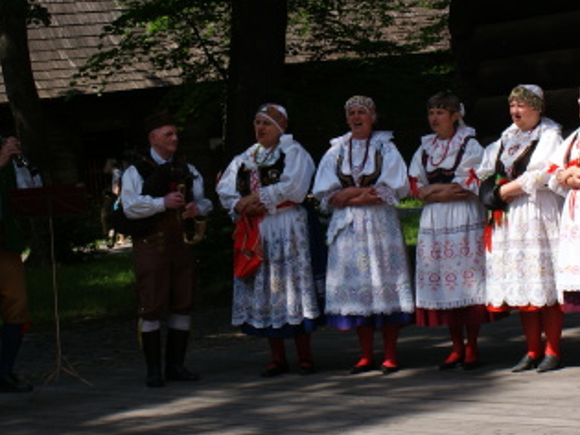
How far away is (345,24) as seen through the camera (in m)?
15.5

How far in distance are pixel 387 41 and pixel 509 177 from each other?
743cm

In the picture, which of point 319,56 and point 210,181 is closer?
point 319,56

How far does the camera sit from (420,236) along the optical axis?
27.4 ft

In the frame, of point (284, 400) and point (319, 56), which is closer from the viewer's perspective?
point (284, 400)

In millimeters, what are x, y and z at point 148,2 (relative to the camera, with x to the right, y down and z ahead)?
(-1564, -2373, 15579)

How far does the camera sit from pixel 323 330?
11.4m

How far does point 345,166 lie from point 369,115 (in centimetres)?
35

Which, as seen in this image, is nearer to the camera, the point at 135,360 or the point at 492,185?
the point at 492,185

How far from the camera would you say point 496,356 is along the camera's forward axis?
28.5ft

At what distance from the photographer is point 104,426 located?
7417mm

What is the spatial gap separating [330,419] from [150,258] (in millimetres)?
2150

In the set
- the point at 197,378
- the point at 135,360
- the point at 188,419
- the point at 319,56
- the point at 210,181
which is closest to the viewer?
the point at 188,419

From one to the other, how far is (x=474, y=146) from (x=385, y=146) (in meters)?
0.58

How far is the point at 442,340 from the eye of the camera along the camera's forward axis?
9859 millimetres

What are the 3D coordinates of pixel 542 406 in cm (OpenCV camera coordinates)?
(123, 92, 672)

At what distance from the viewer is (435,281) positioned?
8.23 meters

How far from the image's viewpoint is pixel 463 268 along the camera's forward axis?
26.8 ft

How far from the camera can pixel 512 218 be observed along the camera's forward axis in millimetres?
7909

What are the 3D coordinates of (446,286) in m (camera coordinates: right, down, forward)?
(0.92, 0.41, 8.19)

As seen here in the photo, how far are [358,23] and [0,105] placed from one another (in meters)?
11.5

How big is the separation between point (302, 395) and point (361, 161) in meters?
1.53

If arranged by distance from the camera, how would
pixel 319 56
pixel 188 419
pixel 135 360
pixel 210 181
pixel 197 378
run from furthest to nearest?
pixel 210 181 > pixel 319 56 > pixel 135 360 > pixel 197 378 > pixel 188 419
